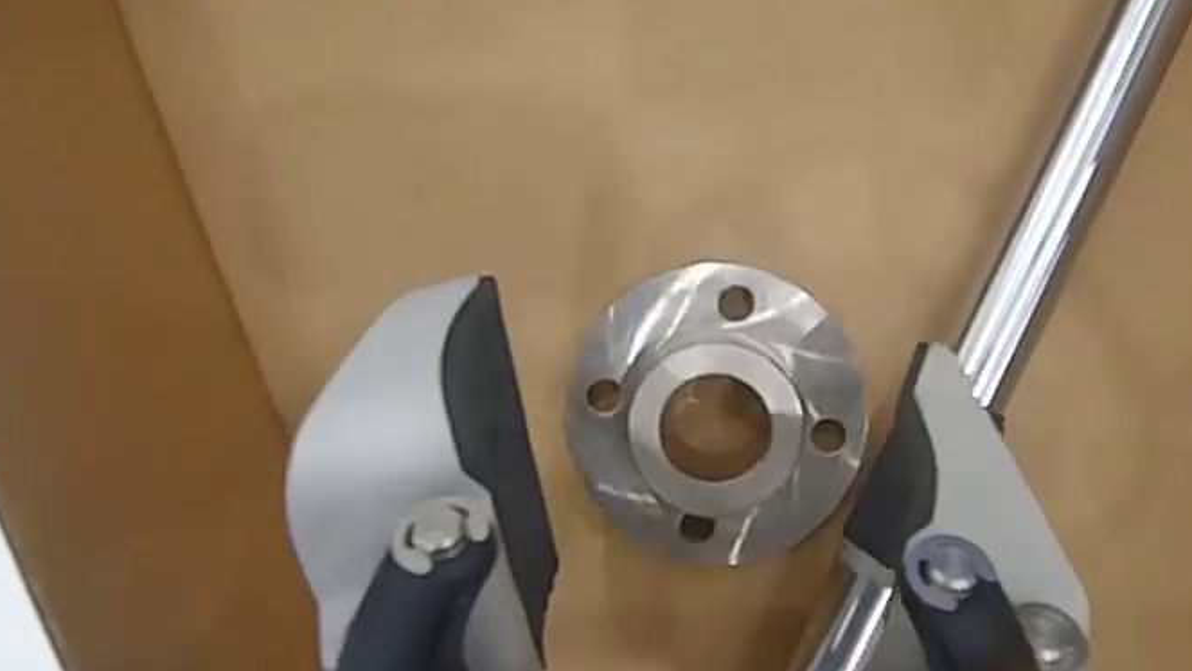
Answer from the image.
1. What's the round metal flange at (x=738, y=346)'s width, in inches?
2.2 in.
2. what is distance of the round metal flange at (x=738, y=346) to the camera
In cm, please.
15.5 cm.
